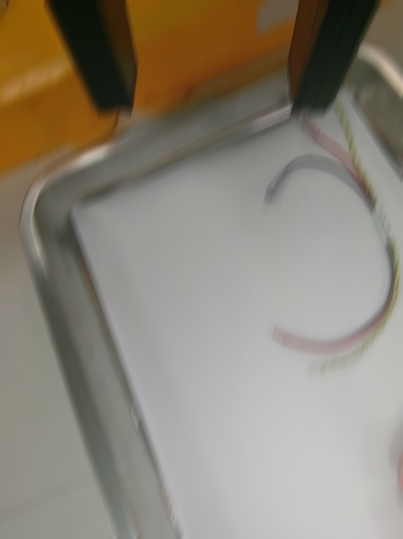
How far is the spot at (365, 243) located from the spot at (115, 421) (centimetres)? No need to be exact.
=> Around 18 cm, point to point.
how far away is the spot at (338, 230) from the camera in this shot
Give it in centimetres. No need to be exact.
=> 22 cm, roughly.
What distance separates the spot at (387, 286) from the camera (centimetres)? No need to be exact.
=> Its depth is about 20 cm.
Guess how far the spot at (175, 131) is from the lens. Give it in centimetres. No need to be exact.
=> Somewhere near 23 cm.
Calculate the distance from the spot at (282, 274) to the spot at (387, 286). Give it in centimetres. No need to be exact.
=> ~6 cm
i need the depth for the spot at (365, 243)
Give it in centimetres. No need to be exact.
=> About 21 cm.
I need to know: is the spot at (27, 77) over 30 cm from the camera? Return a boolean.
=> False
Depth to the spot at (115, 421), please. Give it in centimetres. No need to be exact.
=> Roughly 19 cm.
